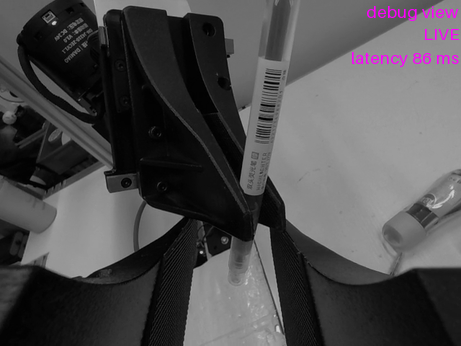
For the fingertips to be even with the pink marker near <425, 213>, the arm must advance 4.5 inches.
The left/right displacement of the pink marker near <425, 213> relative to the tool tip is 9.6 inches right.
